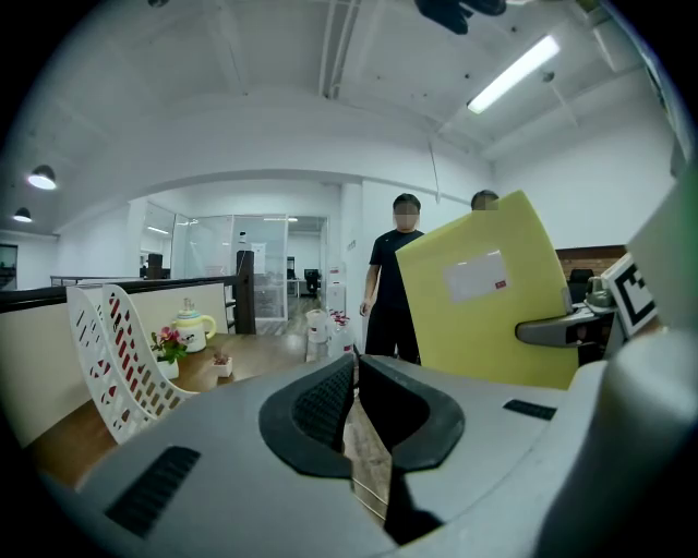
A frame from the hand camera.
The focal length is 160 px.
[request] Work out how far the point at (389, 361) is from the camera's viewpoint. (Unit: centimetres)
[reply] It's about 9.4cm away.
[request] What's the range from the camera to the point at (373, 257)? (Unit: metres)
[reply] Estimated at 1.264m.
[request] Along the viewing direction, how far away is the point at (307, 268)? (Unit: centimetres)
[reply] Somewhere near 450.7cm.
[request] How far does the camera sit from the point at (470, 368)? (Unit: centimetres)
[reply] Depth: 20.0cm.
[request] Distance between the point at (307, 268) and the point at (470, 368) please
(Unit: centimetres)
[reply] It's about 456.6cm.
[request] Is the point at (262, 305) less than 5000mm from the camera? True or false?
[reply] True.
